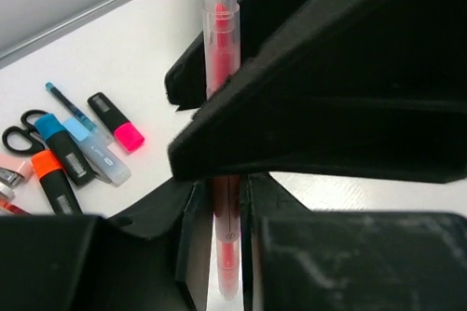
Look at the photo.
Operator: In a sideways sweep starting at the far left edge of the camera view, does the gripper line up with the blue cap at <80, 132> before or after its current spot? Format: JSON
Robot: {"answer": "before"}
Operator: If the blue cap at <80, 132> is the target, is a rightward correction in the camera view the wrong move? Format: JSON
Robot: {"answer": "yes"}
